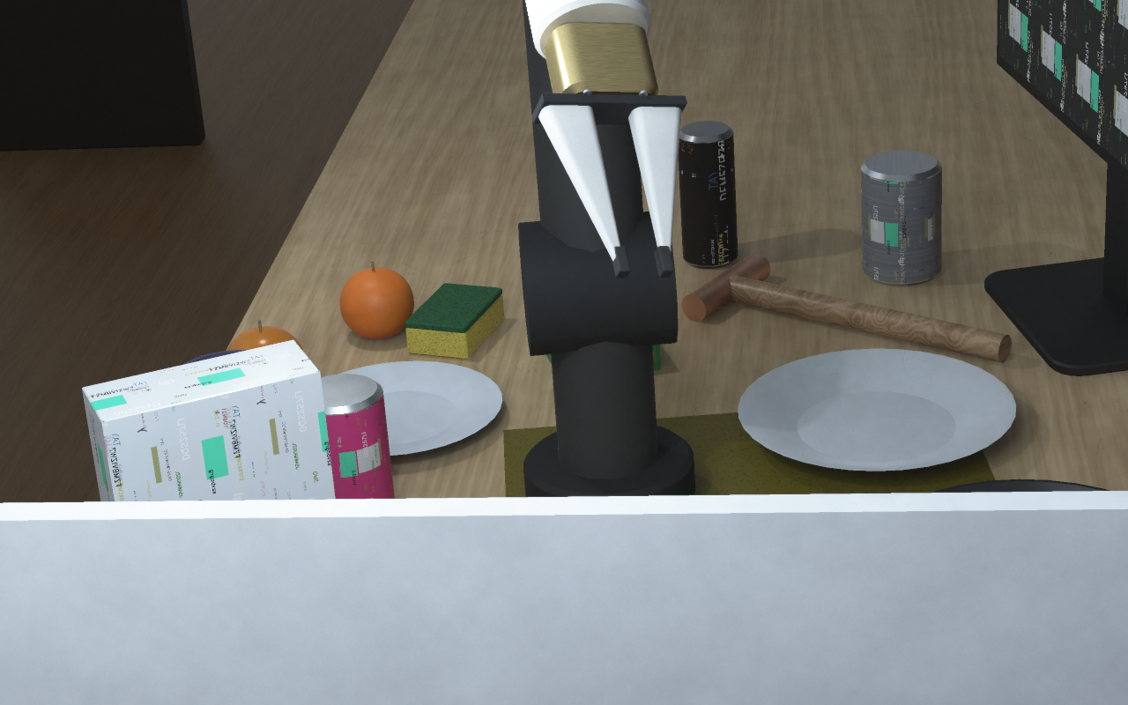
Q: From the camera's point of view, which is nearer: the spot at (587, 199) or the hammer @ (838, 312)?
A: the spot at (587, 199)
Q: From the camera's point of view, which is nearer: the spot at (1044, 269) or the spot at (413, 668)?
A: the spot at (413, 668)
Q: From the camera's point of view, which is nearer: the spot at (75, 351) or the can @ (708, 194)?
A: the can @ (708, 194)
Q: From the camera's point of view, which is nearer: the spot at (270, 224) or the sponge @ (455, 321)?
A: the sponge @ (455, 321)
Q: what depth is the spot at (1043, 322) at
A: 2.08 m
Q: Report the depth value at the spot at (962, 379).
A: 1.97 m
